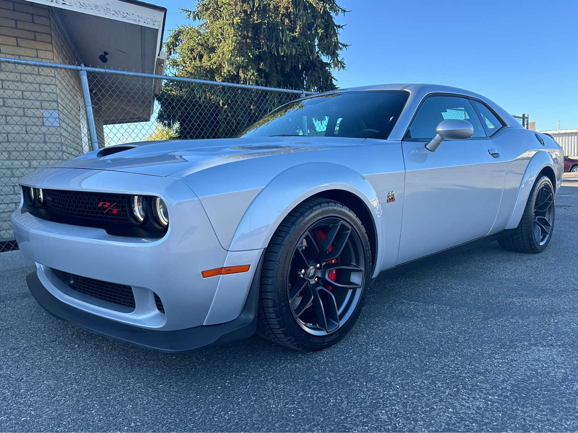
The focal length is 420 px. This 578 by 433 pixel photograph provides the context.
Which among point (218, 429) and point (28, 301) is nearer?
point (218, 429)

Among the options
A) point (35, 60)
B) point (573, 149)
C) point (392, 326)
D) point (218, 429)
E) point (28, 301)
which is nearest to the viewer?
point (218, 429)

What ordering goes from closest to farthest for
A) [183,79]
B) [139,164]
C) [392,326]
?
[139,164] → [392,326] → [183,79]

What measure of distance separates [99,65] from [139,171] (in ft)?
27.2

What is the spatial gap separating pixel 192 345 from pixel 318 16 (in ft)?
57.0

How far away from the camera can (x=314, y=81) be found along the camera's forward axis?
55.3 feet

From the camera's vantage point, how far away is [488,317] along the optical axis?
7.93ft

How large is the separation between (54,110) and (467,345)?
20.2 feet

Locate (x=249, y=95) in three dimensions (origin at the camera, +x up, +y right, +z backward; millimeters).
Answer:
(3698, -1214, -12695)

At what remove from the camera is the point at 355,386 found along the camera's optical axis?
1.73 metres

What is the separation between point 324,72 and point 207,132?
8.63m

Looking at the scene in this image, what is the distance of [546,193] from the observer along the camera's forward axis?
3951mm

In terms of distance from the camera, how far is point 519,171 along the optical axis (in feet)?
11.3

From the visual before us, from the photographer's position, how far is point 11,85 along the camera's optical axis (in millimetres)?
5684

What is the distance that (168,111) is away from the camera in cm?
1084

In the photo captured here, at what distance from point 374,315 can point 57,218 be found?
1788 millimetres

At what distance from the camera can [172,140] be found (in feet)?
8.39

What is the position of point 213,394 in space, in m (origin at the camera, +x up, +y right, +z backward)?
(-0.72, -0.31, -1.69)

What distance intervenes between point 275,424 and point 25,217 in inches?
66.6

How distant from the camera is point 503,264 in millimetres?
3582

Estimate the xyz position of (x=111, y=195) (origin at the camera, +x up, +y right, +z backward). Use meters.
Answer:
(0.09, -0.74, -1.73)

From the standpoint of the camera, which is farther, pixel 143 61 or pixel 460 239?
pixel 143 61

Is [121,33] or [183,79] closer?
[183,79]
